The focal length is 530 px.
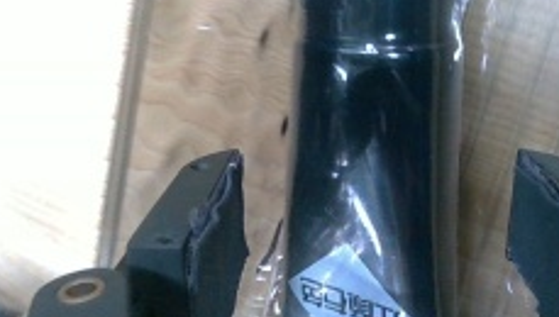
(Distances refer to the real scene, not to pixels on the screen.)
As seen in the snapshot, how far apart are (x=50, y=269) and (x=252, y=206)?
0.362 ft

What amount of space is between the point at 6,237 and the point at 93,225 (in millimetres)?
57

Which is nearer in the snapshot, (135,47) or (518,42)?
(518,42)

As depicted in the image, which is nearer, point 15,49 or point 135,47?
point 135,47

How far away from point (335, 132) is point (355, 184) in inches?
0.52

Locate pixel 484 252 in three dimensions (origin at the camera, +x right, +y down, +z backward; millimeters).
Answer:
(56, 26, -141)

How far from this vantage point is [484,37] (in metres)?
0.132

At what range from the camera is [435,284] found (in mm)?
120

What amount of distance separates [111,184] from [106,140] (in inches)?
0.66

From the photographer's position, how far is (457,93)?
0.402 feet

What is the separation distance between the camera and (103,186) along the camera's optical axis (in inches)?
8.30

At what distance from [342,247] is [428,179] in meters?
0.028

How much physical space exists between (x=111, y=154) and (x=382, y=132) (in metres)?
0.122

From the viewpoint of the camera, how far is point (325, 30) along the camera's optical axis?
0.389 ft

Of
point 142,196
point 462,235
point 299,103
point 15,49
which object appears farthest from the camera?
point 15,49

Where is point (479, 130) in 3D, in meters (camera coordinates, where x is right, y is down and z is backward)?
(0.053, -0.007, -0.137)

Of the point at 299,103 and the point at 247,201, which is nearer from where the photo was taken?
the point at 299,103

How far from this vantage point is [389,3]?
0.111 metres

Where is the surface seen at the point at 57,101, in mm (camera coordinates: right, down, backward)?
(-86, -22, -216)

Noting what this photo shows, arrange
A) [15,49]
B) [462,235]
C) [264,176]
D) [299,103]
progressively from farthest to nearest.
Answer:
[15,49]
[264,176]
[462,235]
[299,103]

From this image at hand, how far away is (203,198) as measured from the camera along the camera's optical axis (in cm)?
8.3

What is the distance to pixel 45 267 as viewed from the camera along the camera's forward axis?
237 mm

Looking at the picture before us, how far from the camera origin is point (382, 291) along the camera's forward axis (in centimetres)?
13.0
